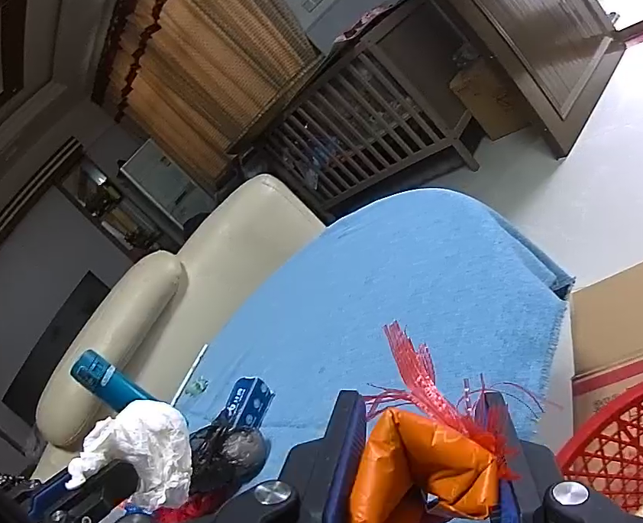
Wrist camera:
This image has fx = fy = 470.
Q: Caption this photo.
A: A gripper holds a shiny orange item in a tilted view of a living room.
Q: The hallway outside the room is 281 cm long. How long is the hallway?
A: The hallway is 281 cm long.
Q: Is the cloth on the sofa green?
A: No, the cloth is light blue.
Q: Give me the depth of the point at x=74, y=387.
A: That's 0.91 metres.
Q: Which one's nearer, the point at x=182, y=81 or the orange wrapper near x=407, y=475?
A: Closer: the orange wrapper near x=407, y=475
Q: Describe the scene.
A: The view is tilted, showing a room with a cream sofa partly covered by a light blue cloth. A dark gripper in the foreground holds a shiny orange item, with red stringy material and a crumpled white item nearby. Behind are a slatted wooden piece of furniture, brown curtains and a door.
